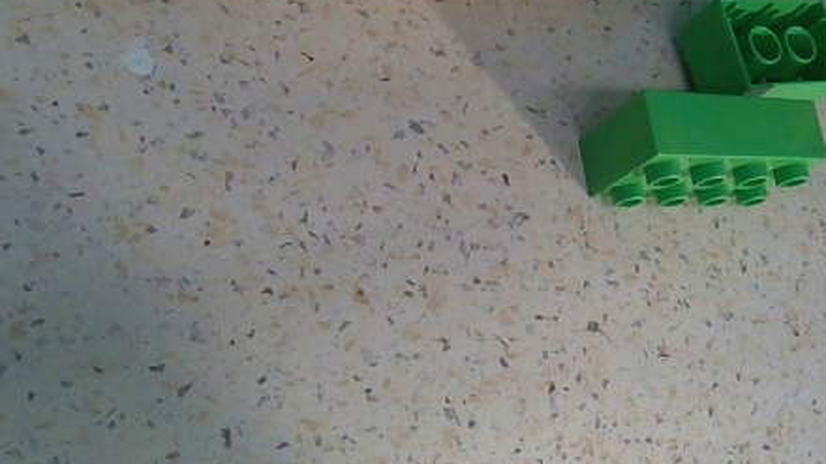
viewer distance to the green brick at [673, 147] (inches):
7.6
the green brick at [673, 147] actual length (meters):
0.071
